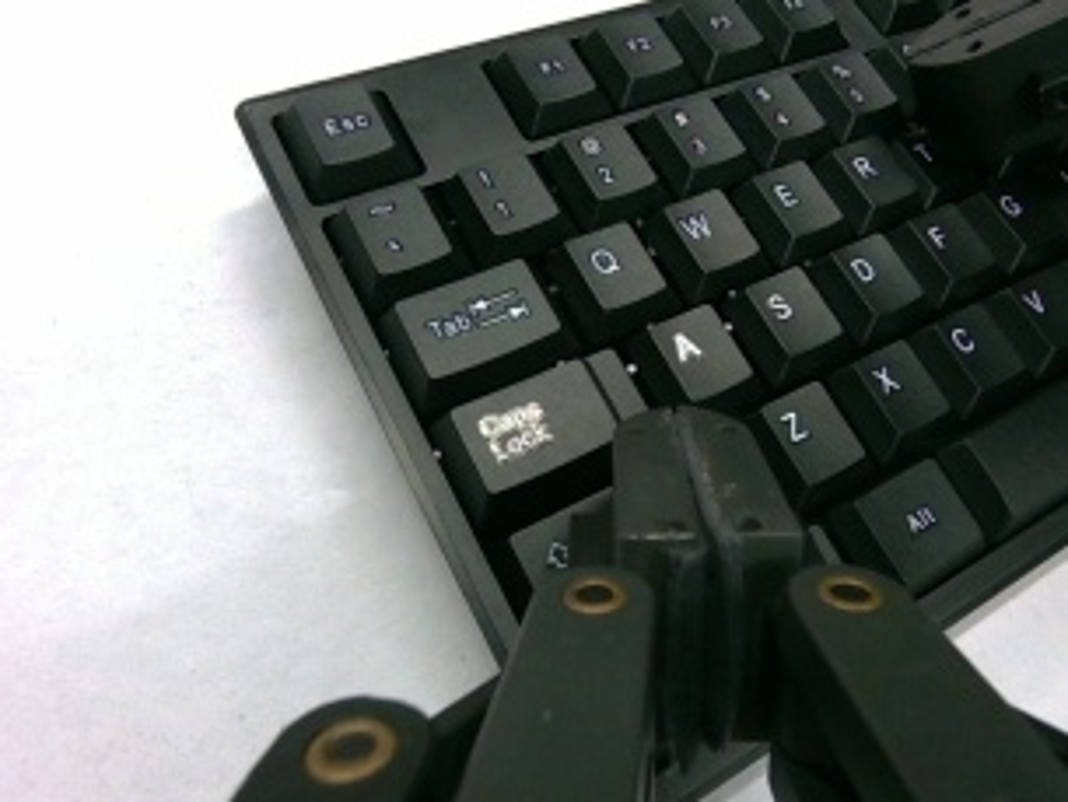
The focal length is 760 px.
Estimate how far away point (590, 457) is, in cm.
11.1
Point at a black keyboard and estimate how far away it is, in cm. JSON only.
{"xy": [632, 208], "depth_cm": 13.1}
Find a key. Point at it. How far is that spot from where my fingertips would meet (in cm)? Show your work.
Where the fingertips would meet: at (677, 471), depth ≈ 11.4 cm
Key: at (474, 334), depth ≈ 11.4 cm
Forward = object depth - fingertip depth = 11.4 - 11.4 = 0.0 cm
Right of the fingertips ≈ -3.0 cm
Down from the fingertips ≈ -2.0 cm
Distance = sqrt(forward^2 + right^2 + down^2) = sqrt(0.0^2 + (-3.0)^2 + (-2.0)^2) = 3.6 cm
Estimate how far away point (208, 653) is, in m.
0.108
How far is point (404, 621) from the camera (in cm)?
11.5
